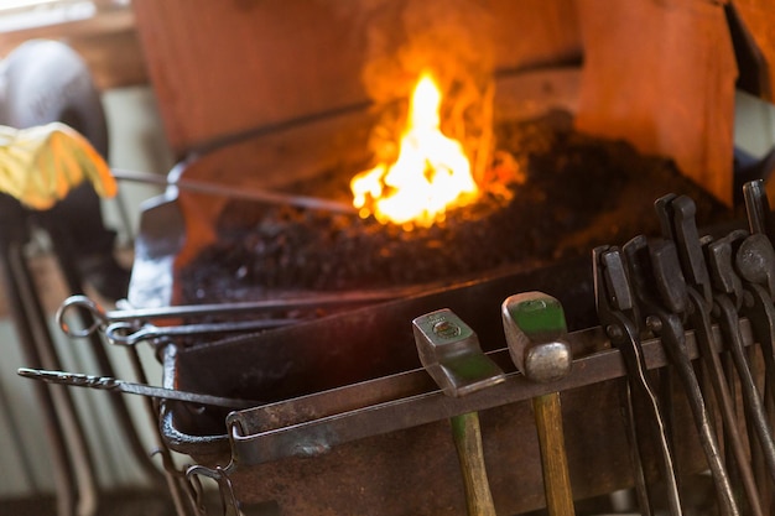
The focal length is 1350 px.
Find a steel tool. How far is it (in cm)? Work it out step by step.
Position in the image: (208, 311)
Endpoints: (57, 321), (416, 291)
Span in pixels = sqrt((416 - 57)^2 + (321 - 291)^2) = 360 px
Real span: about 49.1 cm
Depth = focal length * real span / span in pixels = 1350 * 49.1 / 360 = 184.1 cm
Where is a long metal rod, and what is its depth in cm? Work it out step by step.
Position in the image: (414, 401)
Endpoints: (232, 438), (748, 334)
Span in pixels = sqrt((748 - 232)^2 + (438 - 334)^2) = 526 px
Real span: about 58.0 cm
Depth = focal length * real span / span in pixels = 1350 * 58.0 / 526 = 148.9 cm
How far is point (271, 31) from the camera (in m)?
2.667
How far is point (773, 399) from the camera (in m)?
1.555
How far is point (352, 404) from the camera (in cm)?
151.0
